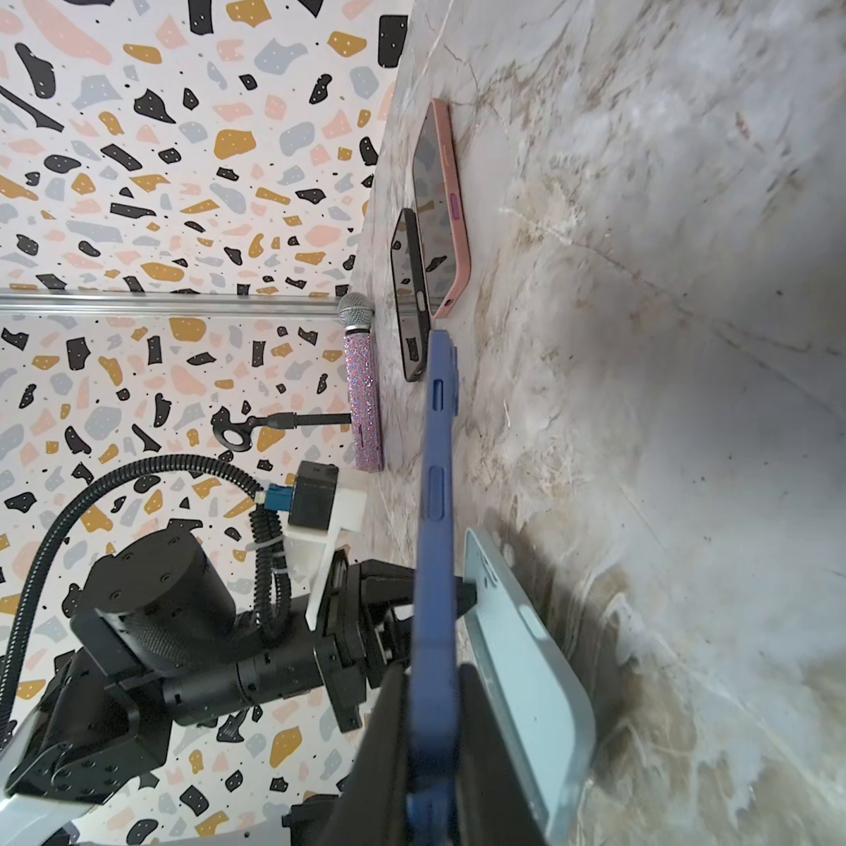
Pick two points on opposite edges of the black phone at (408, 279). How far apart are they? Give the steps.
True span ≈ 16.1 cm
Edge pixels: (400, 211), (420, 378)
Apparent span = √((420 − 400)² + (378 − 211)²) = 168 px
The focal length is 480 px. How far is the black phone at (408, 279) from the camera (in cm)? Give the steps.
Depth = focal length × true span ÷ apparent span = 480 × 16.1 ÷ 168 = 46.0 cm
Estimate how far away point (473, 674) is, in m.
0.09
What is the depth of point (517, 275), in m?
0.28
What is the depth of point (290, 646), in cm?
30.1
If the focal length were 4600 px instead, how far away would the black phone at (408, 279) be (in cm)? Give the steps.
Depth = focal length × true span ÷ apparent span = 4600 × 16.1 ÷ 168 = 440.8 cm
